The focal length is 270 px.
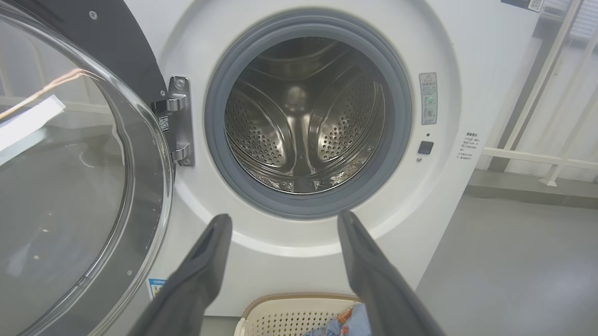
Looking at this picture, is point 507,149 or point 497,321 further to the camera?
point 507,149

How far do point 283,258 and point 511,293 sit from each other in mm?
716

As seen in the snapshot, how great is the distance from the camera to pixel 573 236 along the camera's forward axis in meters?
1.067

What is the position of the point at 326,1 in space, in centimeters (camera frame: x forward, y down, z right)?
(33.1, -20.5, 3.4)

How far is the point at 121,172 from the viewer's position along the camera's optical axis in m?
0.275

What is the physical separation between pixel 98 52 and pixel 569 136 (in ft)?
5.543

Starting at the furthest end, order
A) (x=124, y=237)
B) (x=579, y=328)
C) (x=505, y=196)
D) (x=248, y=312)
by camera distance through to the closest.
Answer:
(x=505, y=196) > (x=579, y=328) > (x=248, y=312) > (x=124, y=237)

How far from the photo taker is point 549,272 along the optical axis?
2.824 ft

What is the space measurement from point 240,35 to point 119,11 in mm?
139

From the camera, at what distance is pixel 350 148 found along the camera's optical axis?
0.448 m

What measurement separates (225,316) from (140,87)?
507 mm

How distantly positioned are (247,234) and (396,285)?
44.2 centimetres

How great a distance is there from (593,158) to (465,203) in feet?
2.186

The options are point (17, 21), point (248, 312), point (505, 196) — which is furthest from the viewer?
point (505, 196)

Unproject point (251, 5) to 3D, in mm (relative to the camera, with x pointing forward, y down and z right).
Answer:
(327, -199, -58)

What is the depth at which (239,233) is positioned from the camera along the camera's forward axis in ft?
1.586

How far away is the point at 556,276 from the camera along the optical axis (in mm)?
846

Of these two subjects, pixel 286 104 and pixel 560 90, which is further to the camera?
pixel 560 90

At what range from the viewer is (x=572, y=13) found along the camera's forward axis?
0.945 metres

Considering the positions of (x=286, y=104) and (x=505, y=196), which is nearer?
(x=286, y=104)

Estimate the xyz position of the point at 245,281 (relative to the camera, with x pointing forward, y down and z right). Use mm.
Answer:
(519, 221, -104)

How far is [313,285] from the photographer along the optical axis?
1.759ft

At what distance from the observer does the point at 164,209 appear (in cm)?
28.0
